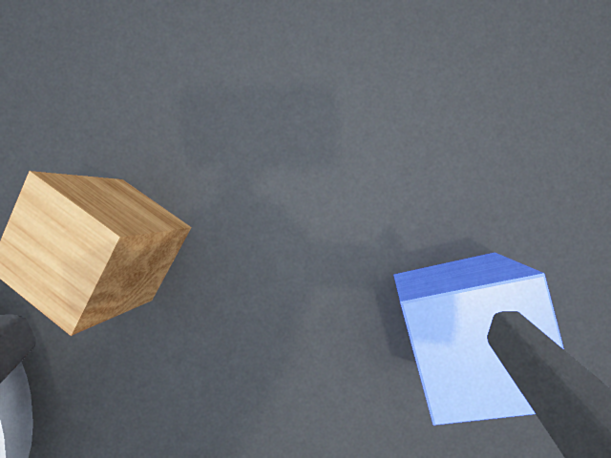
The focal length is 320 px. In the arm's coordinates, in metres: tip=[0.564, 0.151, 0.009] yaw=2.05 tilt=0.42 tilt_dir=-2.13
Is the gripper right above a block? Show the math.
Block: at (460, 328)
Where the gripper would land: (325, 258)
Error right in the image ~ 0.055 m
Error up in the image ~ -0.015 m
Image right, in the arm's axes = (cos(yaw), sin(yaw)) = (cos(2.05), sin(2.05)) = (-0.461, 0.887)
Image up, in the arm's axes = (-sin(yaw), cos(yaw)) = (-0.887, -0.461)
Move = error right * image right + error up * image up = 0.055 * (-0.461, 0.887) + (-0.015) * (-0.887, -0.461) = (-0.012, 0.056) m
New position = tip + move = (0.564, 0.151) + (-0.012, 0.056) = (0.552, 0.207) m
Distance to move = sqrt((-0.012)**2 + 0.056**2) = 0.057 m
Lined up (within 0.02 m)? 0.057 >= 0.02, so no
